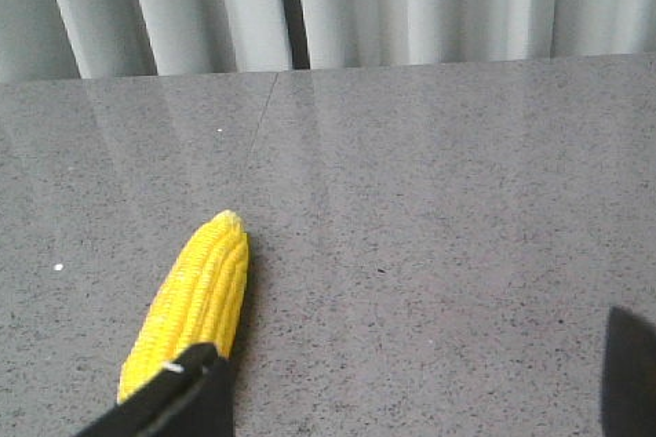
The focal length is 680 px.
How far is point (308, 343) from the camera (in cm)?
41.6
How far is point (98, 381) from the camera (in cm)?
39.6
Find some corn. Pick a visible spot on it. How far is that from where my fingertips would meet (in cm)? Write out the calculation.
Where the fingertips would meet: pixel (425, 386), depth ≈ 11.7 cm
Corn: pixel (196, 306), depth ≈ 37.9 cm
Ahead = object depth − fingertip depth = 37.9 − 11.7 = 26.2 cm
Right of the fingertips ≈ -12.1 cm
Down from the fingertips ≈ 2.7 cm
Total distance = √(ahead² + right² + down²) = √(26.2² + (-12.1)² + 2.7²) = 29.0 cm
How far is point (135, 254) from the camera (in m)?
0.495
